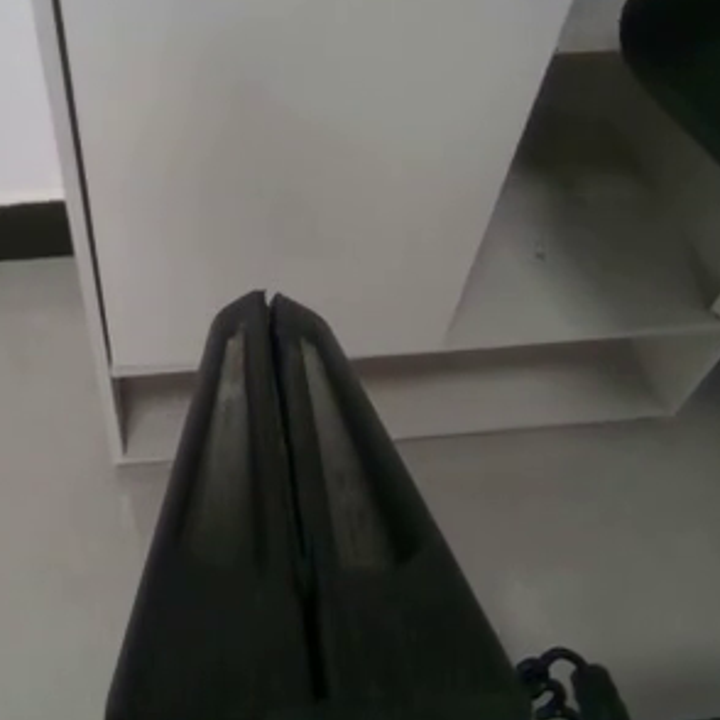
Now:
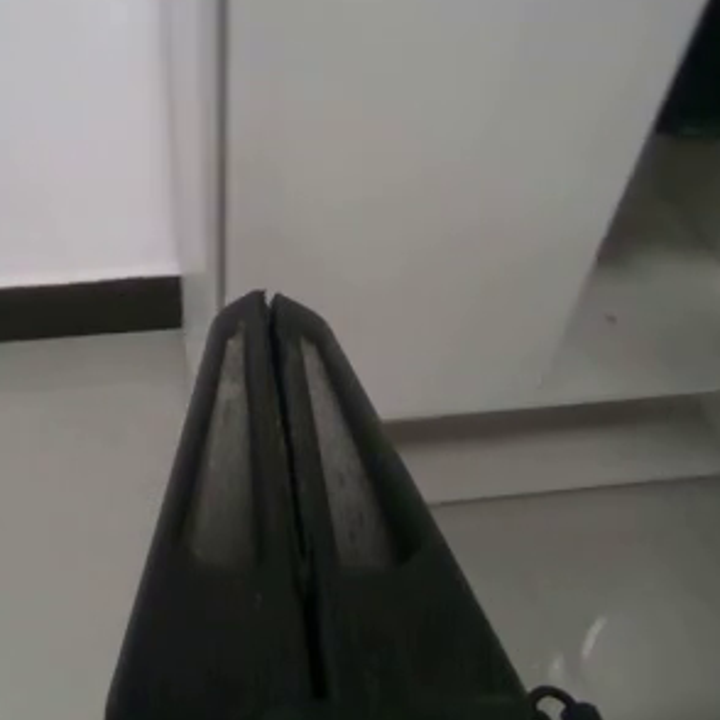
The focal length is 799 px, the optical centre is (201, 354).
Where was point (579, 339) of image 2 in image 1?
[500, 277]
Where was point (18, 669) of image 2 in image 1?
out of view
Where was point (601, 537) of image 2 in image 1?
[516, 481]
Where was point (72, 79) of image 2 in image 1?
out of view
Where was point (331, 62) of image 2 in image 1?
out of view
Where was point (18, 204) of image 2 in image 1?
out of view
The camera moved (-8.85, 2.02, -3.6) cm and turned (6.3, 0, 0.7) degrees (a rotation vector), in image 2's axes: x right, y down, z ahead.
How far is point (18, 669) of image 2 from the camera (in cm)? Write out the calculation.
Same point in image 1: out of view, so can't triangulate
Estimated depth ≈ 66.7 cm
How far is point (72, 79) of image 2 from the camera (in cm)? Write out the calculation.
Same point in image 1: out of view, so can't triangulate
Estimated depth ≈ 71.5 cm
